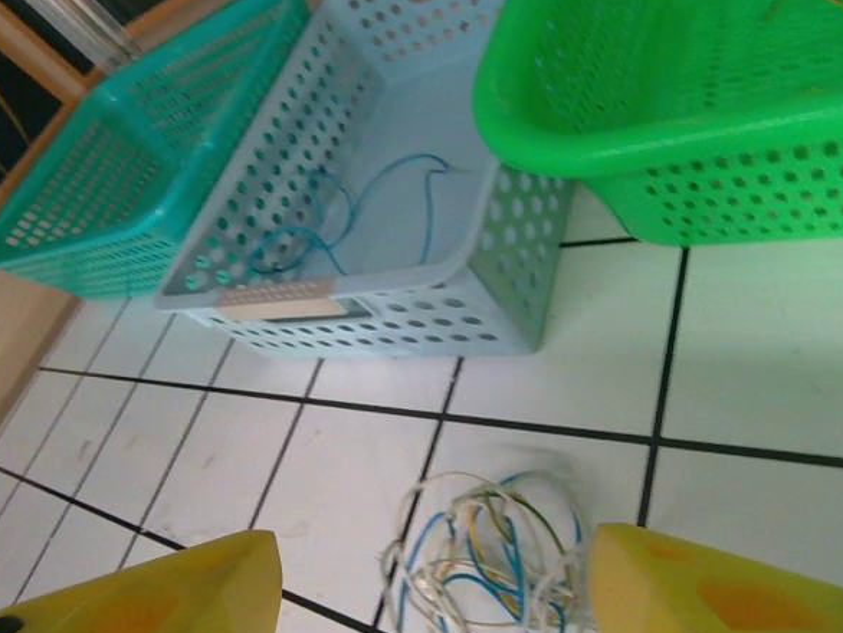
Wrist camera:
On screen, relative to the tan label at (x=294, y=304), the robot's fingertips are lower.
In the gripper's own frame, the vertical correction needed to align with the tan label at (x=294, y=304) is 20 mm down.
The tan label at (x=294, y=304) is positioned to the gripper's left.
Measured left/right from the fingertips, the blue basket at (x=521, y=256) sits 42 mm to the right.
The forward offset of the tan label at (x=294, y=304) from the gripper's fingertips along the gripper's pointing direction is 160 mm.
